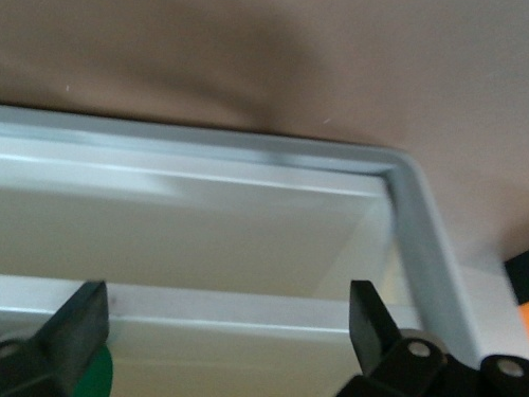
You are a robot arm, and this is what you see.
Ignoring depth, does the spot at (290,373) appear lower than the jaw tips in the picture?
yes
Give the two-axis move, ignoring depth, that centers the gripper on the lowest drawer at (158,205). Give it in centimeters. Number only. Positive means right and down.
(-4.0, -2.8)
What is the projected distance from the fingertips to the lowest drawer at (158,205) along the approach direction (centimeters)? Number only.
5.0
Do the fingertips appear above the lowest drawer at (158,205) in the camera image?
no
